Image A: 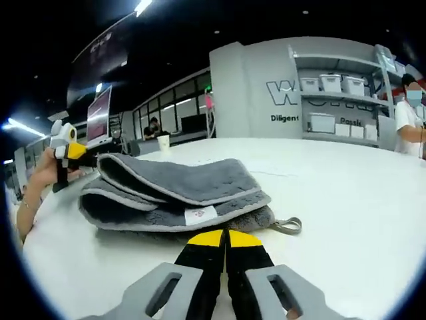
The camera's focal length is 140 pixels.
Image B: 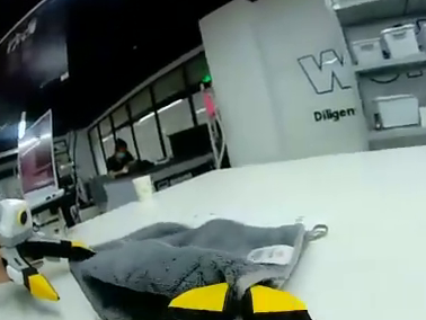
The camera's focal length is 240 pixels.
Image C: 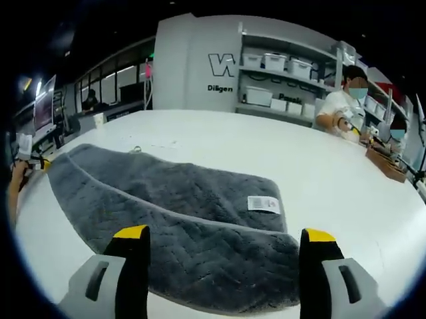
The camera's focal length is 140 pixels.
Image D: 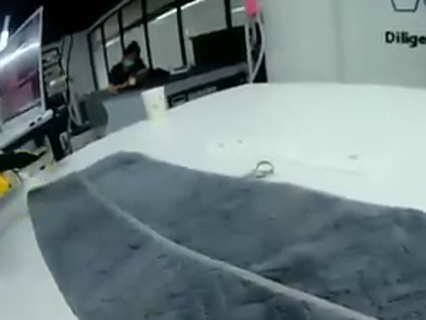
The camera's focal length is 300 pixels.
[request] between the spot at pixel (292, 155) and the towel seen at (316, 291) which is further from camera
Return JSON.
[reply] {"value": "spot at pixel (292, 155)"}
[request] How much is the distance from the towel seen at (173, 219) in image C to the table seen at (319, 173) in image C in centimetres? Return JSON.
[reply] {"value_cm": 34}
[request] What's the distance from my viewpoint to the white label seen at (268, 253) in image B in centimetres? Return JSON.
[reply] {"value_cm": 25}
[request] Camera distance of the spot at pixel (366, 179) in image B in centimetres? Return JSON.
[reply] {"value_cm": 46}
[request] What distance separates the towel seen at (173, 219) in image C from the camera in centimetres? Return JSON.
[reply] {"value_cm": 16}
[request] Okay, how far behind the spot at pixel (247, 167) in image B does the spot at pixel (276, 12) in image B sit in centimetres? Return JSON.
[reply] {"value_cm": 126}
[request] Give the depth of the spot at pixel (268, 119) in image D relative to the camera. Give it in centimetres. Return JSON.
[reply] {"value_cm": 59}
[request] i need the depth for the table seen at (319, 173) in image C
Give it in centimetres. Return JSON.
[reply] {"value_cm": 29}
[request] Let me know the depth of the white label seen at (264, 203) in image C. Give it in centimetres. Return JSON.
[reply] {"value_cm": 20}
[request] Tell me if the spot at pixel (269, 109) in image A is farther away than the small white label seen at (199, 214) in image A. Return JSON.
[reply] {"value": true}
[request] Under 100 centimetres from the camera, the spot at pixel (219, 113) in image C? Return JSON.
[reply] {"value": true}
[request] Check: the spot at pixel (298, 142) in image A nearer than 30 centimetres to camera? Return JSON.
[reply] {"value": false}
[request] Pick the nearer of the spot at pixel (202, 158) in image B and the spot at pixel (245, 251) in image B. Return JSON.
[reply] {"value": "spot at pixel (245, 251) in image B"}
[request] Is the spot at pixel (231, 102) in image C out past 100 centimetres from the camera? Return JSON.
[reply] {"value": true}
